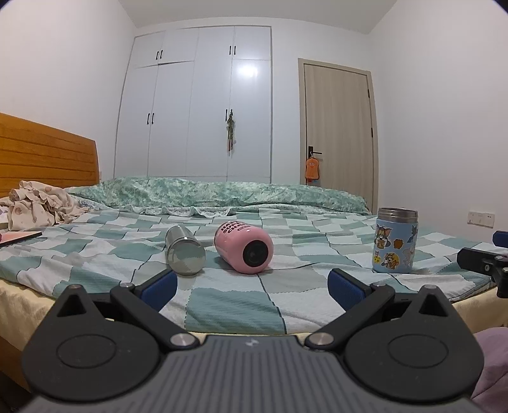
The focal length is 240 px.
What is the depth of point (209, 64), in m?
2.26
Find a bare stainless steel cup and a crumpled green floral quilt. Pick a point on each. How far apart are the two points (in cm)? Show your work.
Bare stainless steel cup: pixel (185, 254), depth: about 36.5 cm
Crumpled green floral quilt: pixel (222, 190), depth: about 126.8 cm
Offset in the image plane: about 18.7 cm
Depth offset = 126.8 - 36.5 = 90.3 cm
Total distance = sqrt(offset in the image plane^2 + depth offset^2) = sqrt(18.7^2 + 90.3^2) = 92.2 cm
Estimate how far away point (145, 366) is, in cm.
4.6
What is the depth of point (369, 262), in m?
0.43
